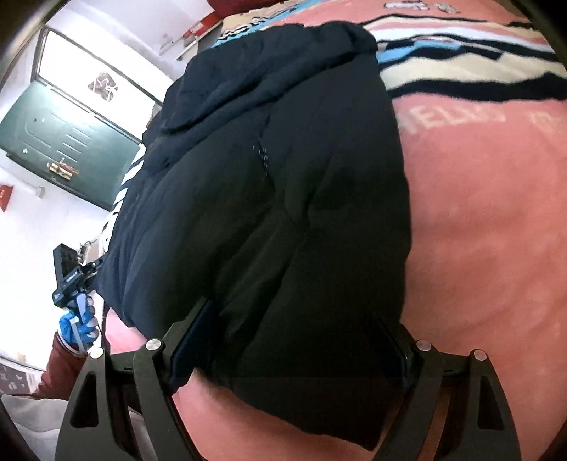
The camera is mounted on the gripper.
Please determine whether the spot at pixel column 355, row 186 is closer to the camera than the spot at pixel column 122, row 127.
Yes
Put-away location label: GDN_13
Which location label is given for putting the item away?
GDN_13
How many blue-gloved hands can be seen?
There is one blue-gloved hand.
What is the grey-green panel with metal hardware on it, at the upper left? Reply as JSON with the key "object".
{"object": "door"}
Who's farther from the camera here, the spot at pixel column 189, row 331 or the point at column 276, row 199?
point at column 276, row 199
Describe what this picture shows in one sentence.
A dark garment is spread over a pink surface with striped fabric behind it, while a gloved hand works a black device at the left and black gripper jaws show at the bottom.
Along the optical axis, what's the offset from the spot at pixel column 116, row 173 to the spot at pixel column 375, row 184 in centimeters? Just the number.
-139.5
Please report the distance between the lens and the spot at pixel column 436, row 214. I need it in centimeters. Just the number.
9.6
